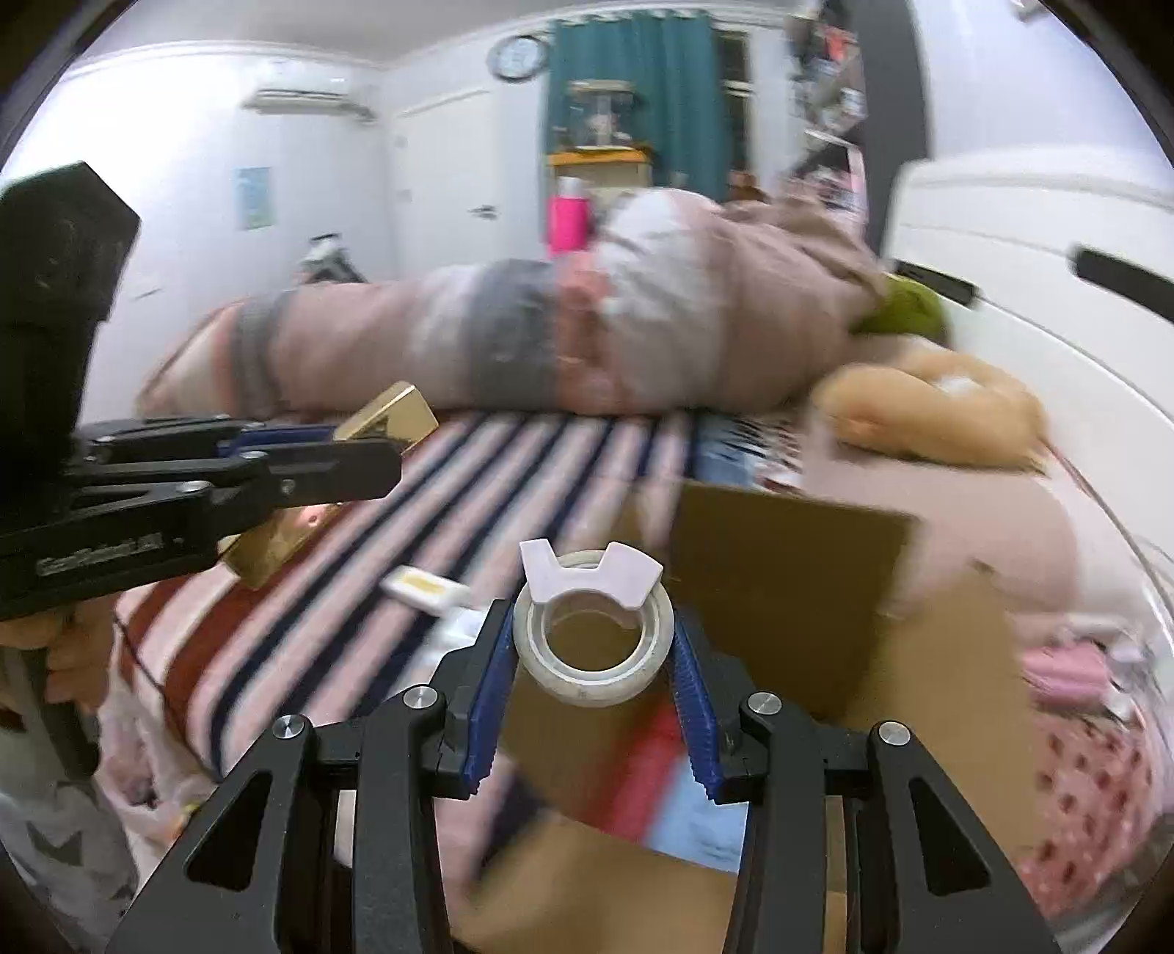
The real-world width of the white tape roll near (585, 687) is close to 39 millimetres.
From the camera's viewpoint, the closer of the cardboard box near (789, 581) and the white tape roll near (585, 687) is the white tape roll.
